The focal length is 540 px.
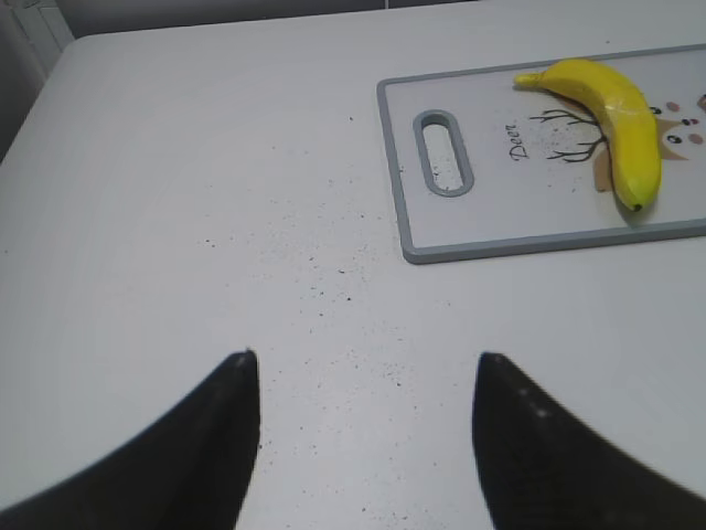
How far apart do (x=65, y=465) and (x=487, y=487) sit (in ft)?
1.028

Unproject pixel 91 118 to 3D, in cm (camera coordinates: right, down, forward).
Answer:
(-26.6, -13.0, 54.7)

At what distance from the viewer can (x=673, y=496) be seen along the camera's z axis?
2.74 inches

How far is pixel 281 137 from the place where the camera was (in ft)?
1.671

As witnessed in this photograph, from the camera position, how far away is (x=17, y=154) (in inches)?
20.52

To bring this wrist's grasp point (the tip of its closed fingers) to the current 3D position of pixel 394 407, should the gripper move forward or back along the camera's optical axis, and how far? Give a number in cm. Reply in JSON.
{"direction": "forward", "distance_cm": 22.1}

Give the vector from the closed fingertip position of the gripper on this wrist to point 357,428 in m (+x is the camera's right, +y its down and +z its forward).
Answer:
(-0.001, 0.078, 0.214)

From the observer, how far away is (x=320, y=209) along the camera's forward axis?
449 mm

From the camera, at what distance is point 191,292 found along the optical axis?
0.406 metres

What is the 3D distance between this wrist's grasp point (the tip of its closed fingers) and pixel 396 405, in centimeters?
23.2

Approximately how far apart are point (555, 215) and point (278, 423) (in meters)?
0.255

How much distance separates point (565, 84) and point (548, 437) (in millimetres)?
468

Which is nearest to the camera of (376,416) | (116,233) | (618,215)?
(376,416)

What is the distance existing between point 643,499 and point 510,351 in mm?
300

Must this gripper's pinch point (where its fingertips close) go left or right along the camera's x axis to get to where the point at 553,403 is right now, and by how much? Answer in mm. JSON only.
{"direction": "right", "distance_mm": 33}

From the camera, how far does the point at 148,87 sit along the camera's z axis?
57.2 cm

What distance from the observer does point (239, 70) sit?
0.582m

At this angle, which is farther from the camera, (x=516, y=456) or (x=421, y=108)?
(x=421, y=108)

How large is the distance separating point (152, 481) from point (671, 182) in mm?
460

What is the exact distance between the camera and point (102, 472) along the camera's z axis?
0.072 meters

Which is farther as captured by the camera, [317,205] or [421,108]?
[421,108]

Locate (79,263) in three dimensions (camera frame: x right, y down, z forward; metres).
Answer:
(-0.219, 0.011, 0.431)

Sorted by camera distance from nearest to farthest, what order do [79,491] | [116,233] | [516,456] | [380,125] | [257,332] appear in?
1. [79,491]
2. [516,456]
3. [257,332]
4. [116,233]
5. [380,125]

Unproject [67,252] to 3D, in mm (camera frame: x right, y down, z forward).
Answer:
(-232, 3, 440)

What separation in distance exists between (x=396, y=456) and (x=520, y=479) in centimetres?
24.4

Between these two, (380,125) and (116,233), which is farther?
(380,125)

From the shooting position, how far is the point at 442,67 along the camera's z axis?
558 millimetres
